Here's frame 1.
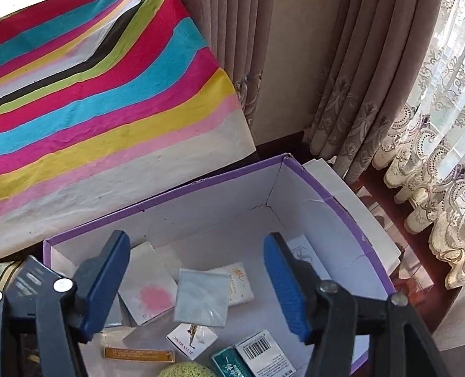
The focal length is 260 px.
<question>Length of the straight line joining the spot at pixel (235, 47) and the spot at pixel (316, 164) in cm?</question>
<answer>34.4 cm.</answer>
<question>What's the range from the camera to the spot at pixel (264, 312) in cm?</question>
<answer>29.9 cm.</answer>
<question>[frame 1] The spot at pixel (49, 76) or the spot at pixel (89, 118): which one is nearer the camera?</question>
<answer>The spot at pixel (89, 118).</answer>
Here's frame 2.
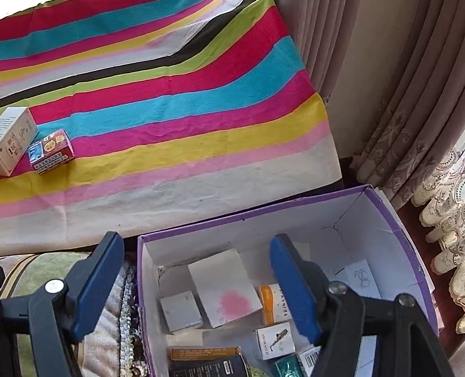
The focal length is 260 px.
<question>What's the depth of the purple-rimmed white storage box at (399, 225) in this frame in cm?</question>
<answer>27.8 cm.</answer>
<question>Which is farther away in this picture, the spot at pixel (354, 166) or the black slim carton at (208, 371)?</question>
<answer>The spot at pixel (354, 166).</answer>
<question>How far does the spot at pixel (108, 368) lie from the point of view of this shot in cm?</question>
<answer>13.2 cm.</answer>
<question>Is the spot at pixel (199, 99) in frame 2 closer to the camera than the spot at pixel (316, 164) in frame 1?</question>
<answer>Yes.</answer>
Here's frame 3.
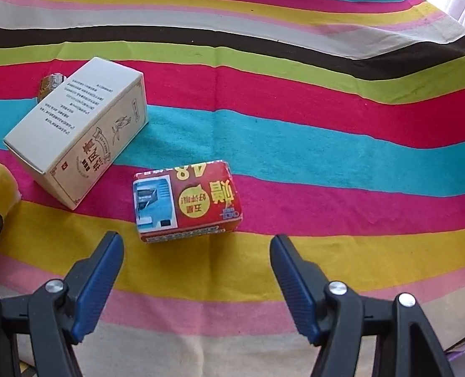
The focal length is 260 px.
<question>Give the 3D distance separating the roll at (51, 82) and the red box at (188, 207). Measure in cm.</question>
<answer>16.8 cm.</answer>
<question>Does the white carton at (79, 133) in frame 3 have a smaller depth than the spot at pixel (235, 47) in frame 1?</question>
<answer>Yes.</answer>
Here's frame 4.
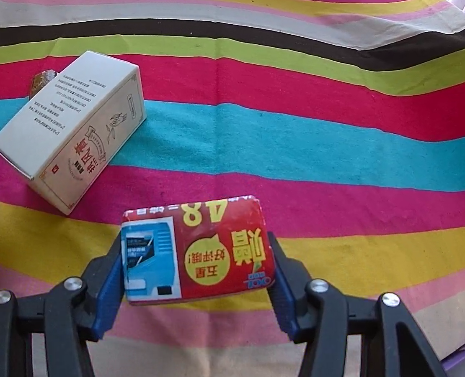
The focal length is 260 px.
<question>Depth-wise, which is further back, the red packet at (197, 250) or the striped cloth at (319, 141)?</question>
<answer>The striped cloth.</answer>
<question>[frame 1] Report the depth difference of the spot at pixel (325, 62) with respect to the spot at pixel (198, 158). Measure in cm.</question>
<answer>53.3 cm.</answer>
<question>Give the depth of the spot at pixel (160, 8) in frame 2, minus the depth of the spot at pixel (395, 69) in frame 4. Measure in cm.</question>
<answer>25.2 cm.</answer>
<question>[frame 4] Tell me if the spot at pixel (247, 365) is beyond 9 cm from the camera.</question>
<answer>Yes.</answer>
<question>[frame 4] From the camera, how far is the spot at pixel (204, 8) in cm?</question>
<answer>28.4 cm.</answer>
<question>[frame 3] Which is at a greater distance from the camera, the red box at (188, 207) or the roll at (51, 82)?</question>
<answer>The roll.</answer>
